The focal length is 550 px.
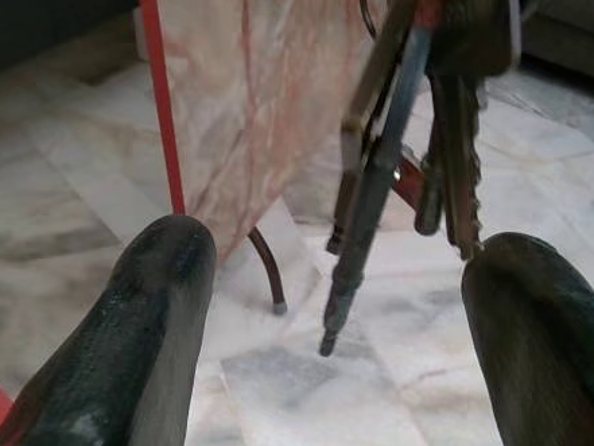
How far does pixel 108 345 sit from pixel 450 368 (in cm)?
96.7

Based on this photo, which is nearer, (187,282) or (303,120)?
(187,282)

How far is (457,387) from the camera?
926 mm

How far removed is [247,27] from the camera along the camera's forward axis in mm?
612

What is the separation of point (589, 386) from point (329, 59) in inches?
34.41

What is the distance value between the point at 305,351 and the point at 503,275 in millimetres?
884

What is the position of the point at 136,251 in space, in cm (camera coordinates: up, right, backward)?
(-0.5, -2.5, -8.6)

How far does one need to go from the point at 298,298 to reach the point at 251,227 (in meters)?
0.256

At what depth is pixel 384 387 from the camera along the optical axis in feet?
2.998

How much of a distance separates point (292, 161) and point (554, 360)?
830 millimetres

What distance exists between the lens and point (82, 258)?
3.383 feet

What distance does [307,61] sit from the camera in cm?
80.9

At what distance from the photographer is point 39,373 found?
6.1 centimetres

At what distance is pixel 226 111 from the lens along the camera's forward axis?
63.3cm

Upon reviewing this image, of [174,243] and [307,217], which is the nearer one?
[174,243]

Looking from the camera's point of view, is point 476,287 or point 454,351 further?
point 454,351

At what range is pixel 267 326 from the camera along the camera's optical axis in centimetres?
97.3

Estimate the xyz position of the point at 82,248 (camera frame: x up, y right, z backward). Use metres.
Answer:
(-0.051, -0.412, -1.047)

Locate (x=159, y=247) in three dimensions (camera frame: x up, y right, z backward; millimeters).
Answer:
(-4, -21, -85)

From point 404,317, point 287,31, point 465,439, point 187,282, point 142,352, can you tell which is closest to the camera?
point 142,352

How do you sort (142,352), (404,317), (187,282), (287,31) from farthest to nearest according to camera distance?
(404,317), (287,31), (187,282), (142,352)

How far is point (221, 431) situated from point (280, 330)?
208 mm

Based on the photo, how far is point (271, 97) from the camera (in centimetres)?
73.4
